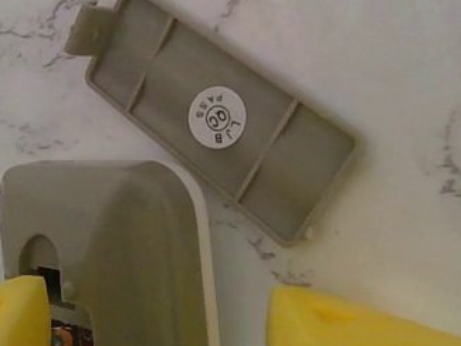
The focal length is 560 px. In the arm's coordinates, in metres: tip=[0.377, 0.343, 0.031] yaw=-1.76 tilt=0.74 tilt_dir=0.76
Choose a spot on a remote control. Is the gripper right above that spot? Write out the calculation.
Remote control: at (131, 278)
Spot straight below the gripper: (160, 312)
Gap right in the picture: about -0.004 m
Gap up in the picture: about 0.005 m
Picture right, in the arm's axes = (cos(yaw), sin(yaw)) = (cos(-1.76), sin(-1.76)) = (-0.188, -0.982)
Picture up, in the arm's axes = (-sin(yaw), cos(yaw)) = (0.982, -0.188)
Move = gap right * picture right + gap up * picture up = -0.004 * (-0.188, -0.982) + 0.005 * (0.982, -0.188) = (0.006, 0.003) m
Goal = tip + move = (0.377, 0.343) + (0.006, 0.003) = (0.383, 0.346) m
Length of the move = sqrt(0.006^2 + 0.003^2) = 0.007 m
Lined up (within 0.02 m)? 0.007 < 0.02, so yes
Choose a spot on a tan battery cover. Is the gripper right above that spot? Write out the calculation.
Tan battery cover: at (221, 115)
Spot straight below the gripper: (160, 312)
Gap right in the picture: about 0.003 m
Gap up in the picture: about 0.032 m
Picture right, in the arm's axes = (cos(yaw), sin(yaw)) = (cos(-1.76), sin(-1.76)) = (-0.188, -0.982)
Picture up, in the arm's axes = (-sin(yaw), cos(yaw)) = (0.982, -0.188)
Move = gap right * picture right + gap up * picture up = 0.003 * (-0.188, -0.982) + 0.032 * (0.982, -0.188) = (0.031, -0.009) m
Goal = tip + move = (0.377, 0.343) + (0.031, -0.009) = (0.408, 0.334) m
Length of the move = sqrt(0.031^2 + (-0.009)^2) = 0.032 m
Lined up (within 0.02 m)? 0.032 >= 0.02, so no
